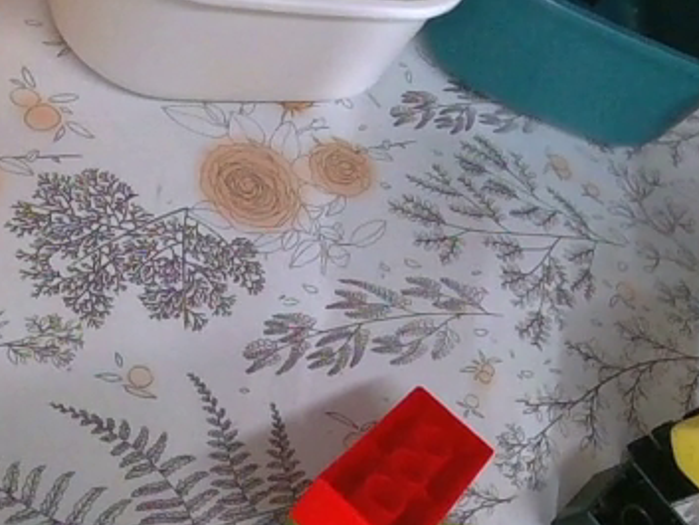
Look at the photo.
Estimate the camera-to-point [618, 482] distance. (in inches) 10.2 inches.
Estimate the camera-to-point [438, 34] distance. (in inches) 14.2 inches.
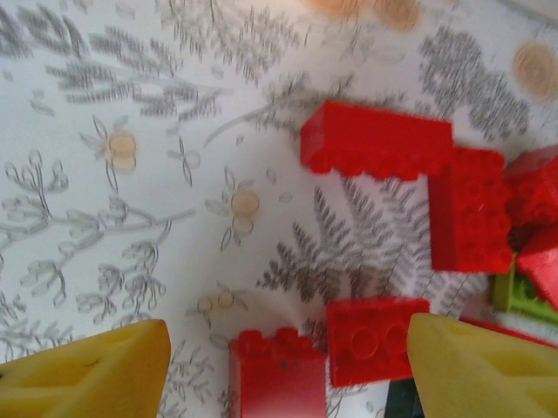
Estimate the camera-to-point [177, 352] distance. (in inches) 5.5 inches.
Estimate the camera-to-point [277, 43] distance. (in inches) 6.7 inches.
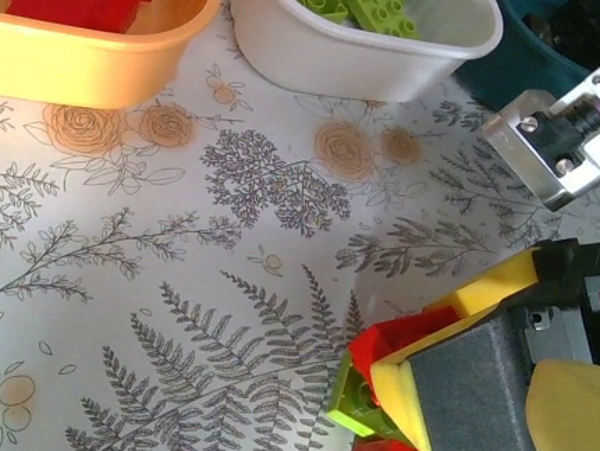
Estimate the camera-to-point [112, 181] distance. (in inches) 9.9 inches.
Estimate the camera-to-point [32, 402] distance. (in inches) 7.8 inches.
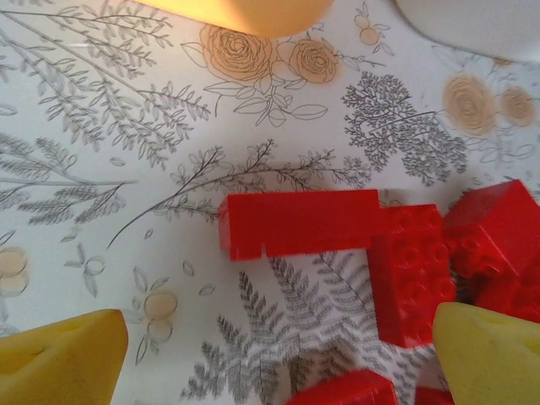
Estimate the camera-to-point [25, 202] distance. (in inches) 5.0 inches.
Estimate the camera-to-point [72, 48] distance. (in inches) 5.7 inches.
